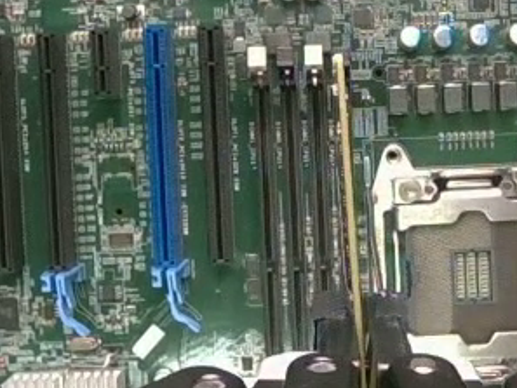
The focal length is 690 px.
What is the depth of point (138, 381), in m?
0.266
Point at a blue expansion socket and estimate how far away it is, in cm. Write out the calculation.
Position in the image: (171, 267)
Edge pixels: (148, 25), (178, 321)
Apparent span = √((178 - 148)² + (321 - 25)²) = 298 px
Physical span ≈ 11.0 cm
Distance = focal length · physical span / apparent span = 690 · 11.0 / 298 = 25.5 cm
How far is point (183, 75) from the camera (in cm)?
26.6
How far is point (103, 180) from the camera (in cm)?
26.7
